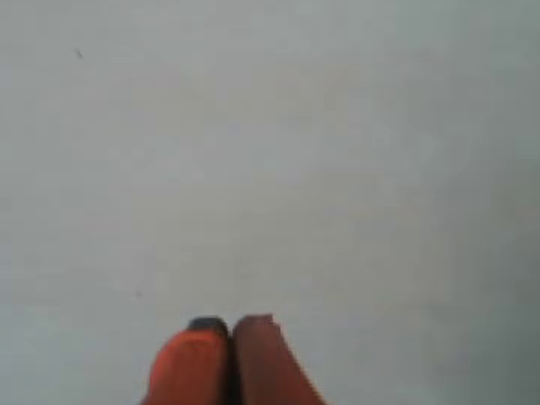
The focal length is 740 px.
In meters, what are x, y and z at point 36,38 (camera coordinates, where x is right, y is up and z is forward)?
(-0.101, 0.071, 0.314)

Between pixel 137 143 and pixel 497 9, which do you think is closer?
pixel 137 143

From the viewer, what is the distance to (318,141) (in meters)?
0.325

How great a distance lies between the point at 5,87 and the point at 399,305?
192 mm

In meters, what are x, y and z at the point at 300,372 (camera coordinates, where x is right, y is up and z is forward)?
(0.004, -0.022, 0.097)

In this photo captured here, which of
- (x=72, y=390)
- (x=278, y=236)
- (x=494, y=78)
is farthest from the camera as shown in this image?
(x=494, y=78)

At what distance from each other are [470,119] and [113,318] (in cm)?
17.9

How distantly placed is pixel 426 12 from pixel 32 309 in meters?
0.217

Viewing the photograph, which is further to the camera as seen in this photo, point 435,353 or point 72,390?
point 435,353

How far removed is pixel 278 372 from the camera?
97mm

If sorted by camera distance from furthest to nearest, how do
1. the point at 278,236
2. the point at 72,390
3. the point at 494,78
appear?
the point at 494,78 → the point at 278,236 → the point at 72,390

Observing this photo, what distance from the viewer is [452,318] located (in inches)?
12.68

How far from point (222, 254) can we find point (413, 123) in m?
0.103

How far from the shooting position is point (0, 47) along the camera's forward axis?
0.311m

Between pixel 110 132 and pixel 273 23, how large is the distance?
88mm

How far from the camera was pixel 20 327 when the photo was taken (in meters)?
0.296

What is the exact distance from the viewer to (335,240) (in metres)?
0.319

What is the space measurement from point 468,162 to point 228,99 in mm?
110

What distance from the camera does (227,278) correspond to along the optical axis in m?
0.311

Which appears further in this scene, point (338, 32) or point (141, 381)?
point (338, 32)

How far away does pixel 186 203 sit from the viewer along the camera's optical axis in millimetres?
313

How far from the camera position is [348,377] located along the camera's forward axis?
31.2 centimetres

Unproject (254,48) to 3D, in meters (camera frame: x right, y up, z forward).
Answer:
(-0.007, 0.069, 0.327)
